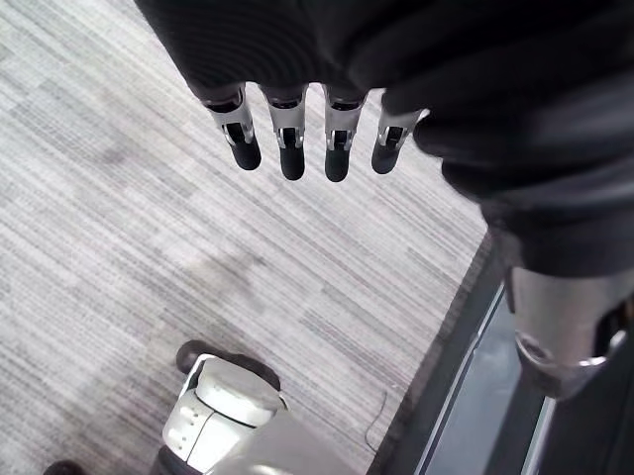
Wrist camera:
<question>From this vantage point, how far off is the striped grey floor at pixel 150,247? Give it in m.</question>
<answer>0.558</answer>
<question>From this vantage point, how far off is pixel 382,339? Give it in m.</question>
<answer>0.630</answer>
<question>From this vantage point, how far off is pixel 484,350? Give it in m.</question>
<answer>0.534</answer>
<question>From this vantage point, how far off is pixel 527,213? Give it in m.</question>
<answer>0.065</answer>
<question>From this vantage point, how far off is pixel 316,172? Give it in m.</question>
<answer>0.676</answer>
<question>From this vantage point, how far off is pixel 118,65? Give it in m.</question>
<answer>0.608</answer>
